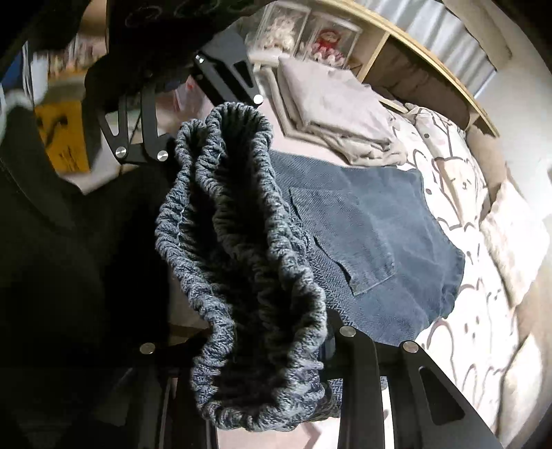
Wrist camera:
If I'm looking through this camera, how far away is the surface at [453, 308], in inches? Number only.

10.4

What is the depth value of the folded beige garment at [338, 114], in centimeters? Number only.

33.2

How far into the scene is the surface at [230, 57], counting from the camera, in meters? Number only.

0.118

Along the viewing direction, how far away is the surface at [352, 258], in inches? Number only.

9.4

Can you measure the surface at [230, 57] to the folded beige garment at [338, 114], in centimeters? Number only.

27.3

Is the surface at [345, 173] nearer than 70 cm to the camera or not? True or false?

true

